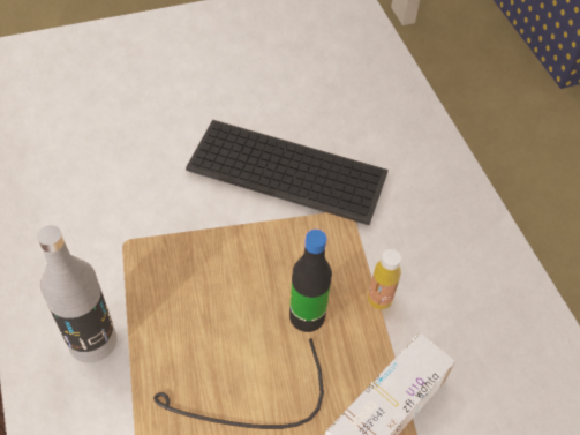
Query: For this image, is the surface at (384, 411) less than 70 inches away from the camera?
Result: yes
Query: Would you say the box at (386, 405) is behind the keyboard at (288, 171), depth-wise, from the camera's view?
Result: no
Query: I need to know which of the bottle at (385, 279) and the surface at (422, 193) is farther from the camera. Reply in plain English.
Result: The surface at (422, 193) sits farther back.
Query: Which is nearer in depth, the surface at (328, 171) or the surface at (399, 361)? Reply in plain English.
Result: The surface at (399, 361), by the look of it.
